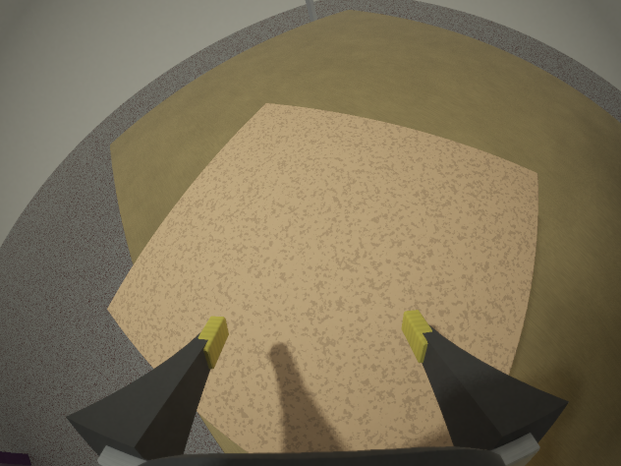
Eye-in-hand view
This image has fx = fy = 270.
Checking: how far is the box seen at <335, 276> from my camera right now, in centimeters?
The camera sees the box seen at <335, 276> at a depth of 13.7 cm.
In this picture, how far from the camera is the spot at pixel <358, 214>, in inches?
Looking through the camera, the spot at pixel <358, 214> is about 6.0 in away.
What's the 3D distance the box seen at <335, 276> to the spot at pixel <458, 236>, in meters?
The box seen at <335, 276> and the spot at pixel <458, 236> are 0.073 m apart.
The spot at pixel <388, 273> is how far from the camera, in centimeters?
Seen from the camera, the spot at pixel <388, 273> lies at a depth of 13.2 cm.
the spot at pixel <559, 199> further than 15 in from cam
no
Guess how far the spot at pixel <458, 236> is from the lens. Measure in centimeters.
The z-distance from the camera to the spot at pixel <458, 236> is 13.3 cm.
